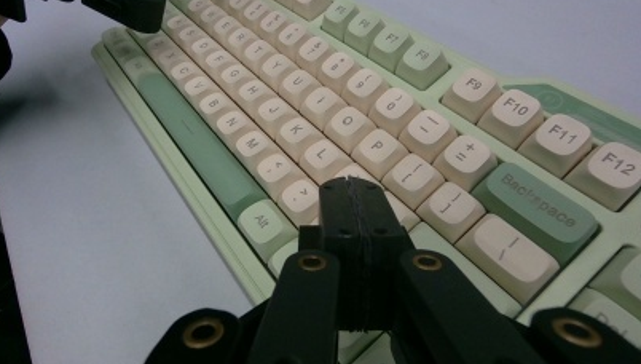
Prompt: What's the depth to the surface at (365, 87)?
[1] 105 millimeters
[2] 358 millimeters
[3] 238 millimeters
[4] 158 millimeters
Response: 4

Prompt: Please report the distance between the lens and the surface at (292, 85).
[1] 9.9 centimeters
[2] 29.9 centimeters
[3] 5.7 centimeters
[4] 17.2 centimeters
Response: 4

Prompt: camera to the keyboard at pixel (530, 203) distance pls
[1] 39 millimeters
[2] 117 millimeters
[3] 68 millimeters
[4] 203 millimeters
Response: 2

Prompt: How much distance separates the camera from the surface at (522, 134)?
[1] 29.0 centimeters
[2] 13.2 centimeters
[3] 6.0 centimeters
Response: 2

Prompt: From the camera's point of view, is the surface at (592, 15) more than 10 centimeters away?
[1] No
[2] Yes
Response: 2

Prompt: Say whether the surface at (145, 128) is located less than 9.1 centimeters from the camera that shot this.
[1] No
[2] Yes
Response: 1

